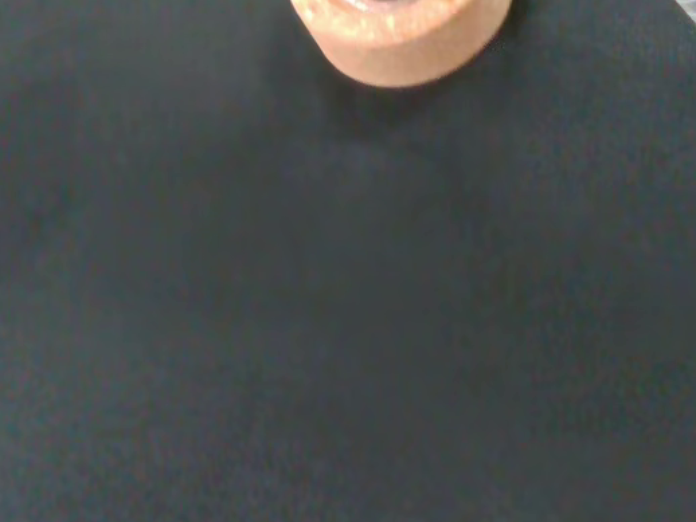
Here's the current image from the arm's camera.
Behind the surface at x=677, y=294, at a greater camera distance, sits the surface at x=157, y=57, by 9.5 centimeters.
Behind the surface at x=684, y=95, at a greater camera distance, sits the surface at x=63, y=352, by 4.7 centimeters.
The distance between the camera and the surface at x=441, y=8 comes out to 27.3 centimeters.
